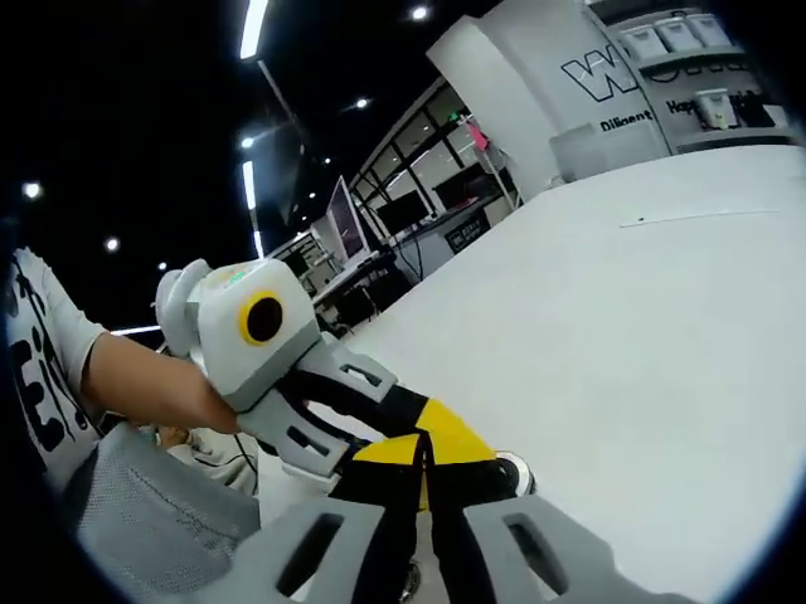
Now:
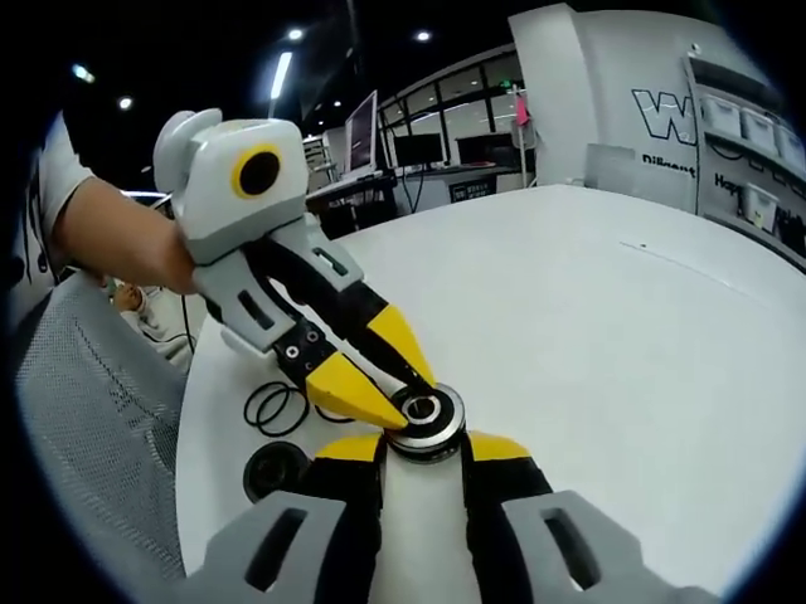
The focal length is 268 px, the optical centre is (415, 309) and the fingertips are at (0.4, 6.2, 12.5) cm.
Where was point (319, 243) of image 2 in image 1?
[345, 359]
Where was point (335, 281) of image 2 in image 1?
[372, 393]
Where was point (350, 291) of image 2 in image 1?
[389, 399]
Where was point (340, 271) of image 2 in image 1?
[374, 381]
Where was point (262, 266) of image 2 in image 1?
[299, 395]
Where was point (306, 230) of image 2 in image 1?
[328, 350]
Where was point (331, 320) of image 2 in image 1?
[380, 426]
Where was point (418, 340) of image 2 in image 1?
[465, 420]
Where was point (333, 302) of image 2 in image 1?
[376, 413]
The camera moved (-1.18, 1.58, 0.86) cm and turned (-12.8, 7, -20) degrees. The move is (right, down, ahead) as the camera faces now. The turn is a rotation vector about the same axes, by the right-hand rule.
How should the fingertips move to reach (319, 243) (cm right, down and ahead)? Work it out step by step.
Same point in image 1: (345, 359)
Lens distortion: too large to triangulate
Estimated depth: about 14.1 cm
Right of the camera: about -5.4 cm
Down from the camera: about -3.7 cm
From the fingertips = (right, down, depth) - fingertips = (-5.4, -3.7, 14.1) - (0.4, 6.2, 12.5) = (-5.8, -9.9, 1.6) cm
Between the fingers? no
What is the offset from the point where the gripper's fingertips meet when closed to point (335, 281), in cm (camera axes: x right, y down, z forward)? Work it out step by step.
Same point in image 1: (372, 393)
Lens distortion: too large to triangulate
Estimated depth: about 13.4 cm
Right of the camera = (x - centre x) * depth / focal length = (335 - 415) * 13.4 / 268 = -4.0 cm
Down from the camera = (y - centre y) * depth / focal length = (281 - 309) * 13.4 / 268 = -1.4 cm
From the fingertips = (right, down, depth) - fingertips = (-4.0, -1.4, 13.4) - (0.4, 6.2, 12.5) = (-4.4, -7.6, 0.9) cm
Between the fingers? no
